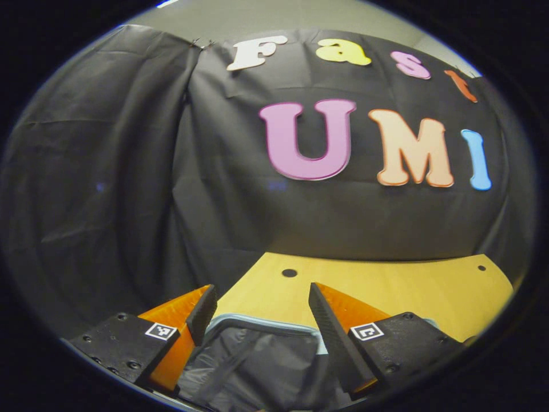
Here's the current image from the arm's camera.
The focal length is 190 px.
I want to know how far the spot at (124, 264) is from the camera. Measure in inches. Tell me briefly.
In camera coordinates, the spot at (124, 264) has a depth of 19.6 inches.
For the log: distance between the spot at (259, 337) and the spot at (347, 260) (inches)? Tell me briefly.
From the spot at (259, 337) to the spot at (347, 260) it is 18.8 inches.
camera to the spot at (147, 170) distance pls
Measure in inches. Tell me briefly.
The distance between the lens and the spot at (147, 170) is 23.0 inches.
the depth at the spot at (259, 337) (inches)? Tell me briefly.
From where the picture was taken, the spot at (259, 337) is about 10.2 inches away.
